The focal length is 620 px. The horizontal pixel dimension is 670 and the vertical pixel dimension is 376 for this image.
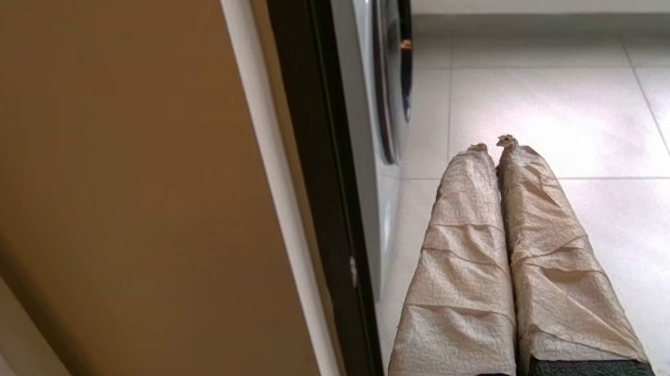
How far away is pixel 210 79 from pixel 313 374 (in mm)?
416

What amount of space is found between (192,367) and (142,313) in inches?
4.34

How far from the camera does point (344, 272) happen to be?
781 millimetres

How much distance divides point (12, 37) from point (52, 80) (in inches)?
1.61

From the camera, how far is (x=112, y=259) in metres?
0.688

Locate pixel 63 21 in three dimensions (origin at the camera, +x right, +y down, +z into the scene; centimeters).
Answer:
(-20.1, -12.5, 50.5)

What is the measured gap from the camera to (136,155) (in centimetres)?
58.3

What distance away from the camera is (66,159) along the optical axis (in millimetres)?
603

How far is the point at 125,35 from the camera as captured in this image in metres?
0.503

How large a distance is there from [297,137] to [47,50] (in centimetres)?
22.7

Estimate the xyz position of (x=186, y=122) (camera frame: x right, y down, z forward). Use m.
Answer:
(-0.122, -0.054, 0.548)

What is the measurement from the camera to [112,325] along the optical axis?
77.0 cm

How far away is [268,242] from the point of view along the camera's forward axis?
63.0cm

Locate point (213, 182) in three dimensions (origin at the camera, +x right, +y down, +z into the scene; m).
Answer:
(-0.108, -0.005, 0.587)

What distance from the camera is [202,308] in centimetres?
71.9

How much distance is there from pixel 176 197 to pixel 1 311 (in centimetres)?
22.9

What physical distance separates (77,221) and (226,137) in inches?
8.09

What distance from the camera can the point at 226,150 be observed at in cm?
56.1
